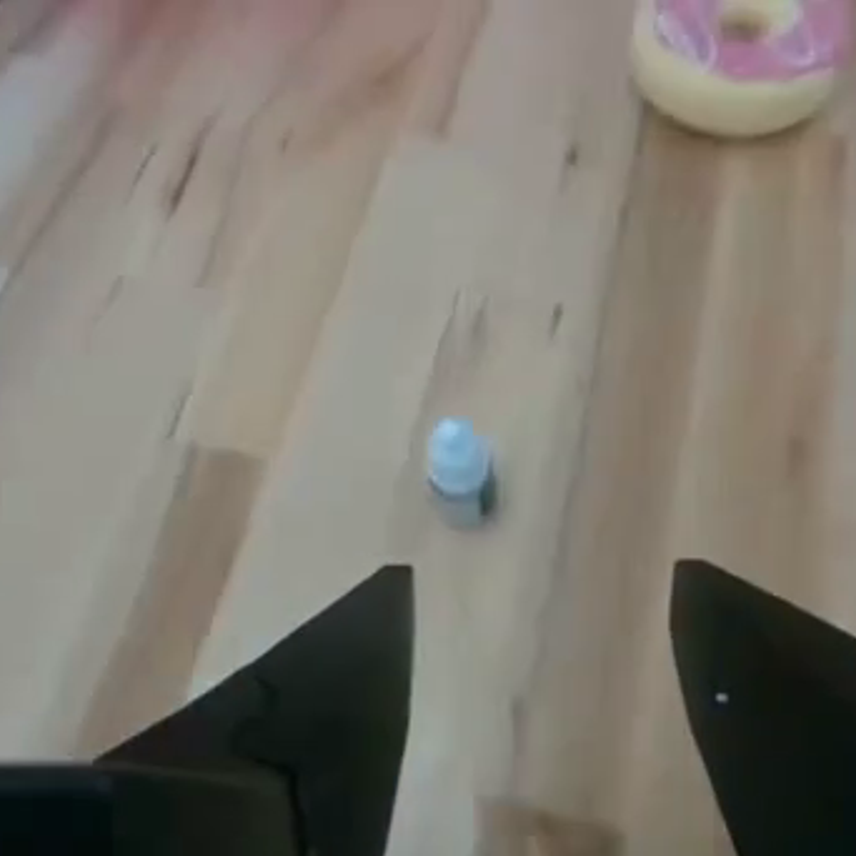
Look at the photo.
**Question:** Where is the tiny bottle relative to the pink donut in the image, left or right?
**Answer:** Left.

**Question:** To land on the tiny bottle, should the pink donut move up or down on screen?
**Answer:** Down.

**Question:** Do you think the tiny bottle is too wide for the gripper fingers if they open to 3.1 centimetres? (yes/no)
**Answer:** No.

